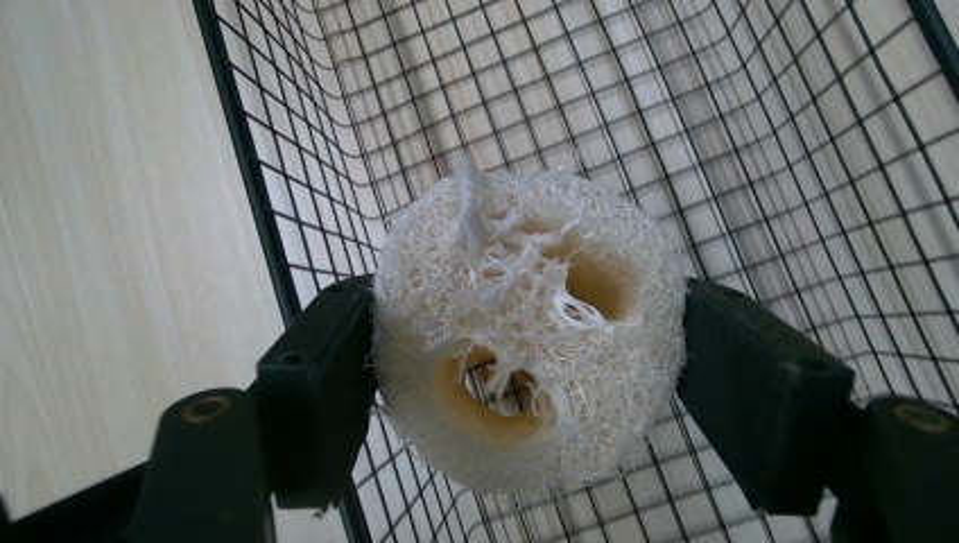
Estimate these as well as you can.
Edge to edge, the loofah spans 5.1 cm.
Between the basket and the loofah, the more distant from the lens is the basket.
